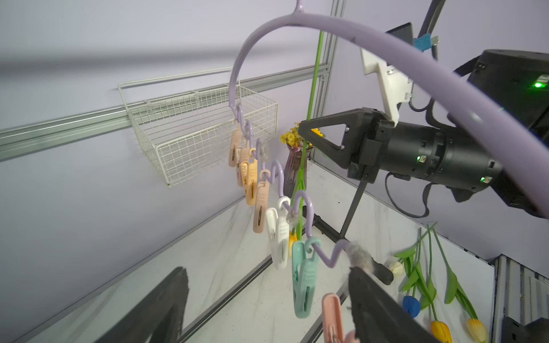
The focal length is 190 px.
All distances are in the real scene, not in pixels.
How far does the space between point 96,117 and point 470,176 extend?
0.53 m

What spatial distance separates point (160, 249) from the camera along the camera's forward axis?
0.59 metres

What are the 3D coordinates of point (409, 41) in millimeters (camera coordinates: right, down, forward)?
(134, -115, 185)

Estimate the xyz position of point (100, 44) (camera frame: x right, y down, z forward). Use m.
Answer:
(-0.278, -0.192, 0.315)

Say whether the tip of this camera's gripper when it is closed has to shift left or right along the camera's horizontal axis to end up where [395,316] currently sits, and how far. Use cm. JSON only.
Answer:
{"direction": "right", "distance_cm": 4.2}

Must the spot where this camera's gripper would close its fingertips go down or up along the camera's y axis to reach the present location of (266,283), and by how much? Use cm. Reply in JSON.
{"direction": "down", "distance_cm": 23.7}

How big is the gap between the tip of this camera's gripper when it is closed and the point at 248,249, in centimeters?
52.7

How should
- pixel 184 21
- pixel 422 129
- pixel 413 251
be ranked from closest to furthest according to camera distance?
pixel 422 129 < pixel 184 21 < pixel 413 251

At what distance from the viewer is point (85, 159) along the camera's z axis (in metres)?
0.37

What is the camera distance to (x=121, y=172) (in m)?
0.43

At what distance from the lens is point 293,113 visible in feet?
2.55

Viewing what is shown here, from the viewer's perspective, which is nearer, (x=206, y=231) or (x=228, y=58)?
(x=228, y=58)

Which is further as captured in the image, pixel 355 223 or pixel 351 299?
pixel 355 223

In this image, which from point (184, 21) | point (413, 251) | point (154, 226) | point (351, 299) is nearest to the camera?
point (351, 299)

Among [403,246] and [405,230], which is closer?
[403,246]

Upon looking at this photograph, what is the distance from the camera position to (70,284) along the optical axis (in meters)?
0.45

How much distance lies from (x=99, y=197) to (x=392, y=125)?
0.55 m

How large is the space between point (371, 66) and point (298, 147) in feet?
1.34

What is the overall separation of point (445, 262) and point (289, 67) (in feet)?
2.45

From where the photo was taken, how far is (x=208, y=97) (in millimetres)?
458

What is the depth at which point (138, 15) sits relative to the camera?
0.33m

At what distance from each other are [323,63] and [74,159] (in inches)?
31.07

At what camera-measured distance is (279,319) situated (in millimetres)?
457

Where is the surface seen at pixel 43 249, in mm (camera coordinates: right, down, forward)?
(-458, 152, 388)

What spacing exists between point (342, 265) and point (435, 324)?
21.9 cm

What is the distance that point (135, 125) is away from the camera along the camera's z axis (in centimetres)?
36.6

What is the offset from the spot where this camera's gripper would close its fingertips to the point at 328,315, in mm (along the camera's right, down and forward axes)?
(30, 22, 6)
